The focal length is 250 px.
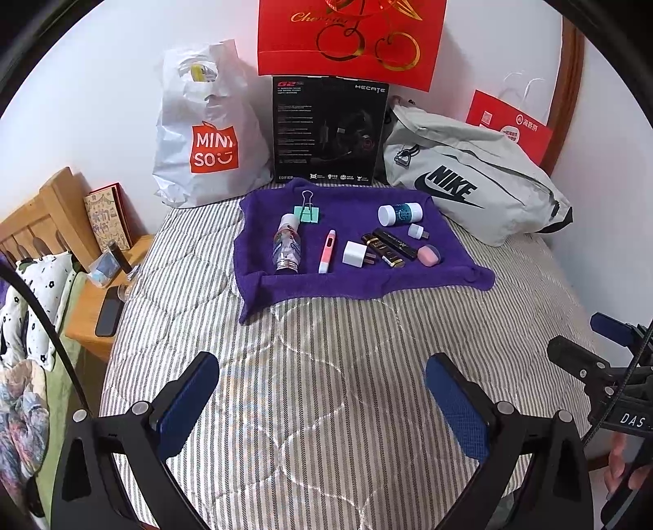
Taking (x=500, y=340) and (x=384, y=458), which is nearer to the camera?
(x=384, y=458)

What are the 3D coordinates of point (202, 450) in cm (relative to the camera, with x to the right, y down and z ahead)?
(-12.8, 17.7, 19.9)

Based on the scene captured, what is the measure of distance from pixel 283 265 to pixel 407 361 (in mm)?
193

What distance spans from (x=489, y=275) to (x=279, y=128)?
44.6cm

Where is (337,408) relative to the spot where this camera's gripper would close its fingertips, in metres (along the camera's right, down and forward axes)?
(0.015, 0.098, 0.111)

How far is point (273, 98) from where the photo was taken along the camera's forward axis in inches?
13.78

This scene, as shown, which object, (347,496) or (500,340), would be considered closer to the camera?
(347,496)

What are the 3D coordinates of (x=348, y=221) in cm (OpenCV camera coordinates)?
(4.4, -10.5, 42.1)

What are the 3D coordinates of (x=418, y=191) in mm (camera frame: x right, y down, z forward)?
(189, -181, 446)

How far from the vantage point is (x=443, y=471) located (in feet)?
0.630

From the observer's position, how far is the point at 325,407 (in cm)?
24.1

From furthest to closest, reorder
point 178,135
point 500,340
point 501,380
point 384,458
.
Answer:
point 178,135
point 500,340
point 501,380
point 384,458

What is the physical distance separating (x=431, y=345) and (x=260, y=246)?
0.278 m

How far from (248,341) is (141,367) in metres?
0.155

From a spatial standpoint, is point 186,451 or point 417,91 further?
point 417,91

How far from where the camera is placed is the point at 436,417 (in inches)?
9.17

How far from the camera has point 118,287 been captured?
1.596 ft

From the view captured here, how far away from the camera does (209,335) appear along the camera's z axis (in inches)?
11.24

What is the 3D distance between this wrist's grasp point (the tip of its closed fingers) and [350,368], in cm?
15.7

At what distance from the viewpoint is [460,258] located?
1.135ft

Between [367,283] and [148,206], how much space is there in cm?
68.7

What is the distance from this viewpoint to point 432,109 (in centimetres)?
44.1

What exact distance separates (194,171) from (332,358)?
379 millimetres

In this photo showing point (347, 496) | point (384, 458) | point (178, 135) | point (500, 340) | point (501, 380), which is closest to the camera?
point (347, 496)

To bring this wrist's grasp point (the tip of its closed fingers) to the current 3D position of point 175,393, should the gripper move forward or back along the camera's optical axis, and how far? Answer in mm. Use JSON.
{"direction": "back", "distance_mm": 59}

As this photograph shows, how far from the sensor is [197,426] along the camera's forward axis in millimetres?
215

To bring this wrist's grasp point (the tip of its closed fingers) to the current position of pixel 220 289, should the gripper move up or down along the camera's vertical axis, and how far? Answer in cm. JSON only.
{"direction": "up", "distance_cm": 2.5}
